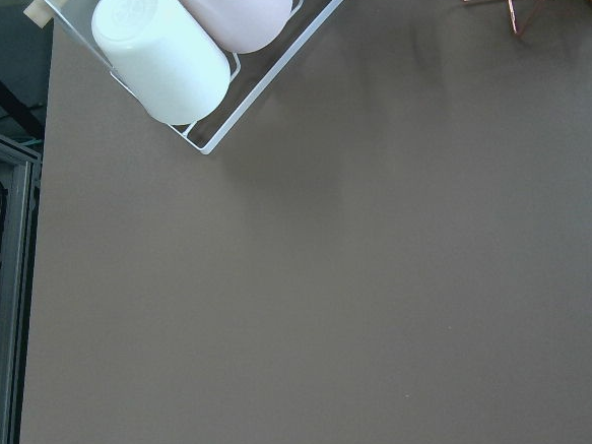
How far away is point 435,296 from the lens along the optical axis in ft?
1.251

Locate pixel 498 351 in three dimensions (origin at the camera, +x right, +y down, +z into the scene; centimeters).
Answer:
(15.6, 10.0, 36.7)

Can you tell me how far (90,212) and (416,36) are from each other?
34.0 centimetres

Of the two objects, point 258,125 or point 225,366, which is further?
point 258,125

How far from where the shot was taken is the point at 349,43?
433 mm

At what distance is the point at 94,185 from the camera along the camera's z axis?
0.445 m

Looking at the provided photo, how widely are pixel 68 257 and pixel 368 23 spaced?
0.350 m

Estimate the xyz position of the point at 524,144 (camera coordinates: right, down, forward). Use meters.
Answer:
(0.189, -0.064, 0.393)

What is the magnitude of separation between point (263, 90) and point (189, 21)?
14.2 centimetres

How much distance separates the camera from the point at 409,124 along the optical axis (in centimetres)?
41.1

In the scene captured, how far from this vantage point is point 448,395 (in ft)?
1.202

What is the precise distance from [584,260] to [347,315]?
189mm

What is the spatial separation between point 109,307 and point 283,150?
0.689 feet

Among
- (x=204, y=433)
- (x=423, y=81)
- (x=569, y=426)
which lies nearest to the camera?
(x=569, y=426)

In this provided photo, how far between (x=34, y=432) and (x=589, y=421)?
452mm

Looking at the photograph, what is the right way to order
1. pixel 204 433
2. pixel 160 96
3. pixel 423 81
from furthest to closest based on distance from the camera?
pixel 423 81 → pixel 204 433 → pixel 160 96

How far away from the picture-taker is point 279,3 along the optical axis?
331 mm

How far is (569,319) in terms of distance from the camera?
0.364 metres

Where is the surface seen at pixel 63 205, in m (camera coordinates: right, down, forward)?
(-0.221, -0.015, 0.446)

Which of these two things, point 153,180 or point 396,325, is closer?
point 396,325

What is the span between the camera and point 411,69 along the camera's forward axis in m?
0.419

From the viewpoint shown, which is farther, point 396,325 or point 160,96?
point 396,325

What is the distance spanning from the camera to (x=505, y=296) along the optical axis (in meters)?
0.374
